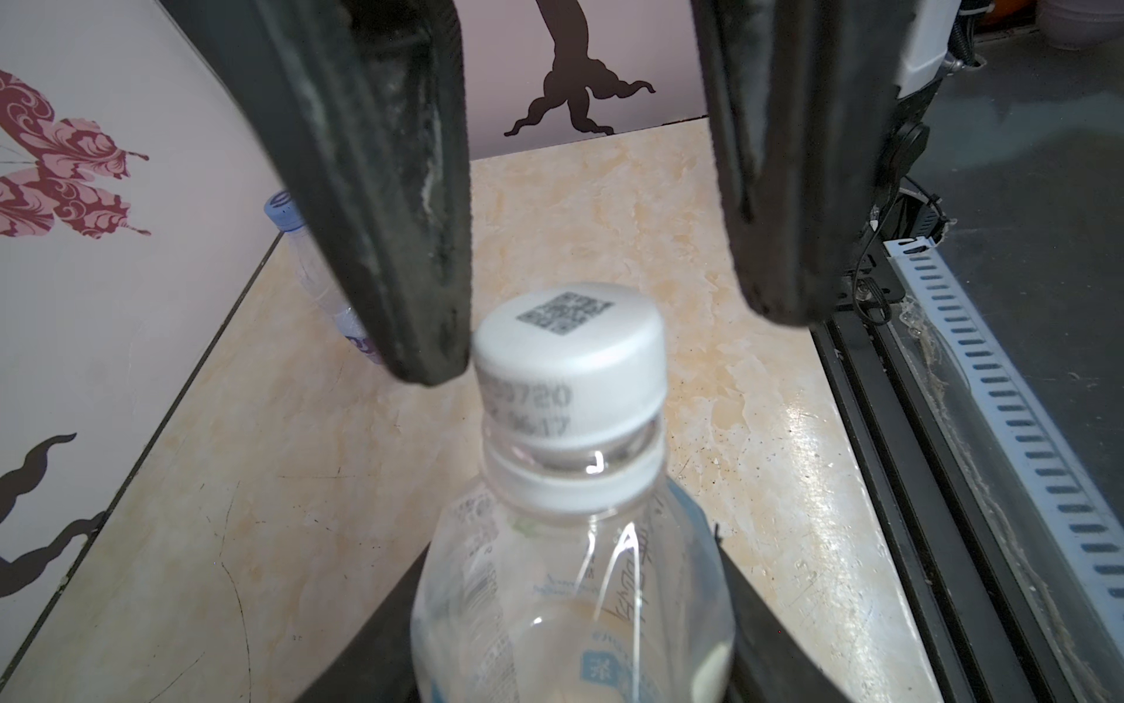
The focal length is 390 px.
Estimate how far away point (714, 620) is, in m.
0.068
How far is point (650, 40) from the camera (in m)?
0.576
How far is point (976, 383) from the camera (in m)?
0.307
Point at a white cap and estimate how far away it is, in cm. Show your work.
Pixel: (568, 347)
Edges: (477, 374), (665, 360)
Size in pixels = √((665 - 477)² + (374 - 360)²) = 189 px
True size ≈ 3.0 cm
Distance = focal length · true size / size in pixels = 390 · 3.0 / 189 = 6.2 cm
